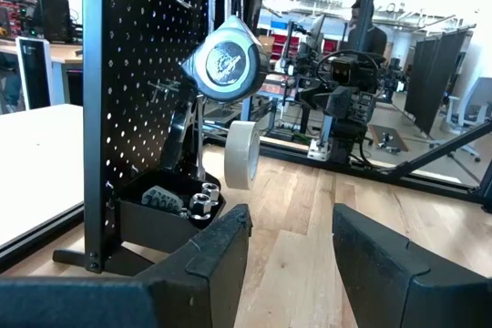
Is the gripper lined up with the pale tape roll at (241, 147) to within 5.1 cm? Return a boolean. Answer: false
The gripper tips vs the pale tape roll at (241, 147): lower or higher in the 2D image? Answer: lower
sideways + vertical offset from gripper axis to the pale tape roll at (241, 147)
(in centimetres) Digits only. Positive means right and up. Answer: [-4.9, -6.9]
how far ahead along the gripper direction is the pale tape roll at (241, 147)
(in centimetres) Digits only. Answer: 33.1
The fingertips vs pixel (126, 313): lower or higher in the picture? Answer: higher
